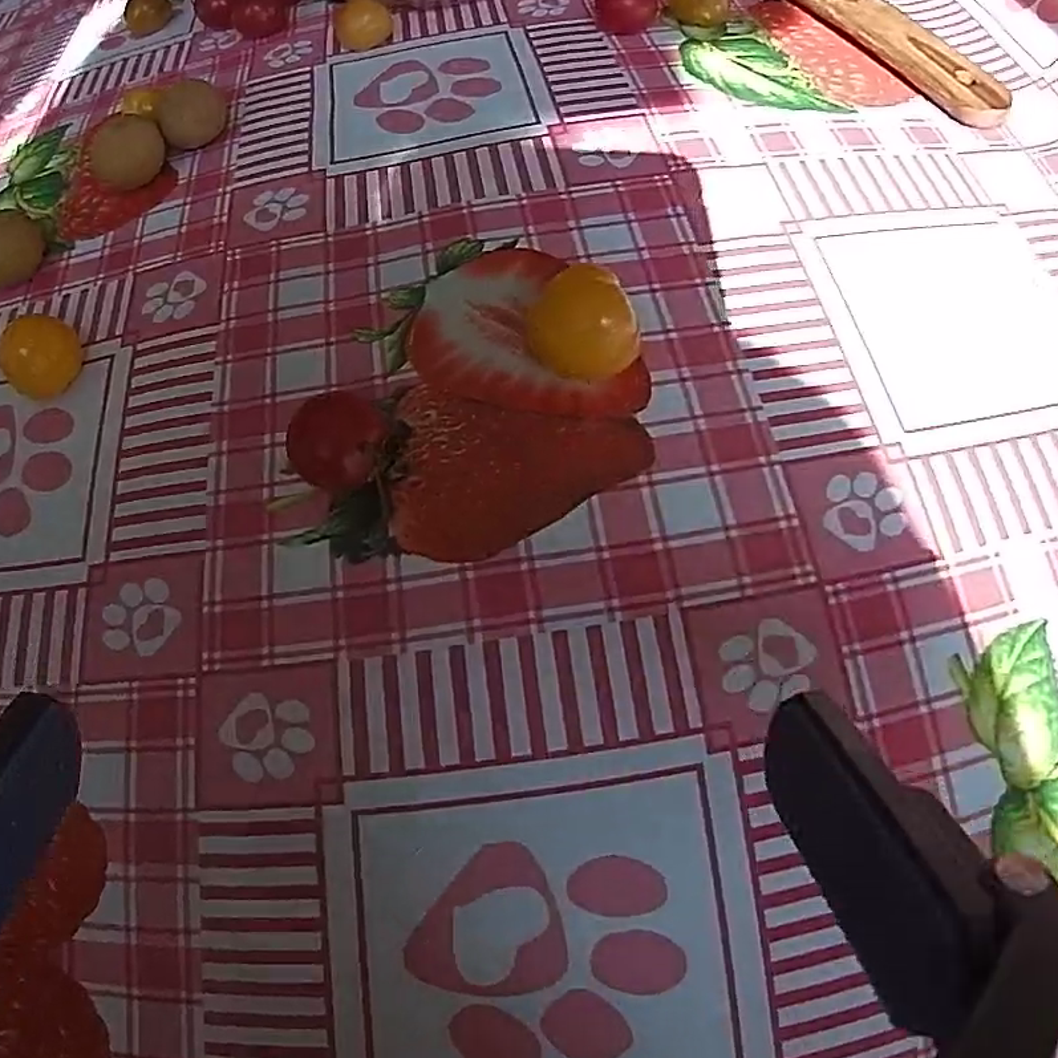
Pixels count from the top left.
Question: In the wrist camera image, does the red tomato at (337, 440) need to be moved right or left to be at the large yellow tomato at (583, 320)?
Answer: Right.

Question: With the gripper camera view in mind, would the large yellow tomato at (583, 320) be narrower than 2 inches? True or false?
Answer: True.

